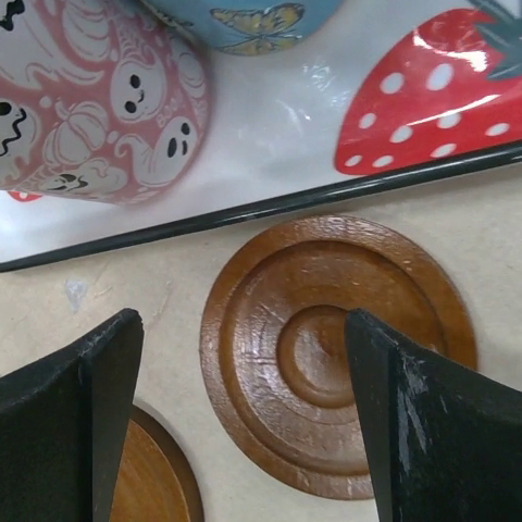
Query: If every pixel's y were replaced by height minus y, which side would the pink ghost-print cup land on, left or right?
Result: left
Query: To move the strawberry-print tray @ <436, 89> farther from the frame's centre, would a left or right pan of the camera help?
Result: left
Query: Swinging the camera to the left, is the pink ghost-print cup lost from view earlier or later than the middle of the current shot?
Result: later
